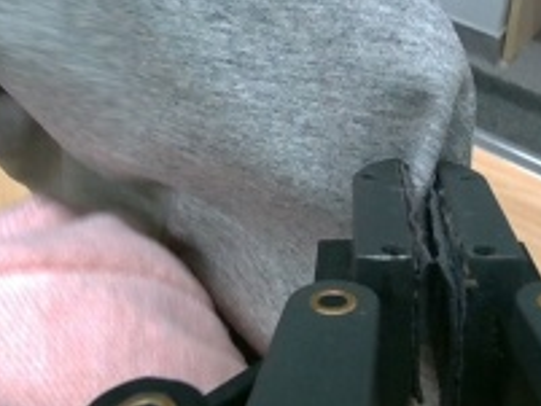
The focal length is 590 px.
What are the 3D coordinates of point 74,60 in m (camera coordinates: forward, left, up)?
(0.156, 0.049, 0.036)

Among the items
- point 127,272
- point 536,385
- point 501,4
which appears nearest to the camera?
point 536,385

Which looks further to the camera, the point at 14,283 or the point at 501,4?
the point at 501,4

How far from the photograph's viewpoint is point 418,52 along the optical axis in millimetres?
109

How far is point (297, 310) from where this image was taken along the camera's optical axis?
70 mm

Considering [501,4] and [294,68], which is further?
[501,4]

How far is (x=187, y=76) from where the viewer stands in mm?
139

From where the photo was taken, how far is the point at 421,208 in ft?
0.334

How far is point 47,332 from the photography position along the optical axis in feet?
0.387

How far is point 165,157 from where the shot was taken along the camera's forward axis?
5.59 inches

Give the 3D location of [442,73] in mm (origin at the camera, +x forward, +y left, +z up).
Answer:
(108, -33, 25)

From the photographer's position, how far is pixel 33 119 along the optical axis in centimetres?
19.1

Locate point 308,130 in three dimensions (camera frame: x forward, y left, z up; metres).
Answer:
(0.118, -0.008, 0.015)

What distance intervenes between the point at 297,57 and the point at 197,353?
0.207ft

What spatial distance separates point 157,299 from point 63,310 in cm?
2.1

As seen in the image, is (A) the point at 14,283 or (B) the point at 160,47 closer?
(A) the point at 14,283

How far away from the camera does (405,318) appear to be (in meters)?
0.077

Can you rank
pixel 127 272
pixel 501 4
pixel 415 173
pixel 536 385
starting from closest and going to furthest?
pixel 536 385, pixel 415 173, pixel 127 272, pixel 501 4

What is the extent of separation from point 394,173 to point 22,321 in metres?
0.074

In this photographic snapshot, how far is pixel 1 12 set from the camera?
0.531ft

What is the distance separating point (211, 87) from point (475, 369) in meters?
0.079

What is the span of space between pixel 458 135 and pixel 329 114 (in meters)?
0.028
